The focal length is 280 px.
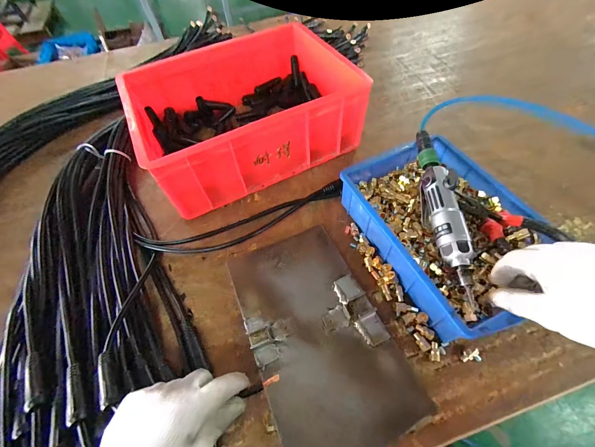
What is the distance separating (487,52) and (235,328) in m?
0.989

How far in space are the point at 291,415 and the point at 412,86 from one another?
2.431 ft

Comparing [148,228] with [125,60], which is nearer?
[148,228]

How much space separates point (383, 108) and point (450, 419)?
2.017 feet

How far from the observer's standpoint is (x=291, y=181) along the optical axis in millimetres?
553

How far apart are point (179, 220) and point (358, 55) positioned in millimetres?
654

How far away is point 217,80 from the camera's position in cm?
62.9

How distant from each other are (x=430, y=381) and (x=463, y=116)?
585 millimetres

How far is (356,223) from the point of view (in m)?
0.478

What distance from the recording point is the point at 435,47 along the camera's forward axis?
788 mm

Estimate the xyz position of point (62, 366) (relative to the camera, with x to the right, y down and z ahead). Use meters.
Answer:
(-0.291, 0.177, 0.343)

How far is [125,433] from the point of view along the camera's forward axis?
0.251m

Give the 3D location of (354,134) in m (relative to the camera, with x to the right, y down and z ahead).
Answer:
(0.115, -0.177, 0.552)

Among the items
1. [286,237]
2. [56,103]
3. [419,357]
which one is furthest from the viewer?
[56,103]

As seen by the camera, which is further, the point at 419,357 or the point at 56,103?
the point at 56,103

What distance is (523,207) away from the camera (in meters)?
0.394

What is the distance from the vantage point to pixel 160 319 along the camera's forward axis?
410 millimetres

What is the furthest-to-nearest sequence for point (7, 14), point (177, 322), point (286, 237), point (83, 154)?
point (7, 14) > point (83, 154) > point (286, 237) > point (177, 322)

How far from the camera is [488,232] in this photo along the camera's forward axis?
38.3 cm

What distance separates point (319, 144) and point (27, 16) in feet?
8.655

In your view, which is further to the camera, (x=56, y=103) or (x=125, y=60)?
(x=125, y=60)

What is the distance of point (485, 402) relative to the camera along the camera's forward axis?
341mm

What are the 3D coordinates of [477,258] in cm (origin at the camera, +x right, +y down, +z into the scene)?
(25.2, 5.0, 38.8)
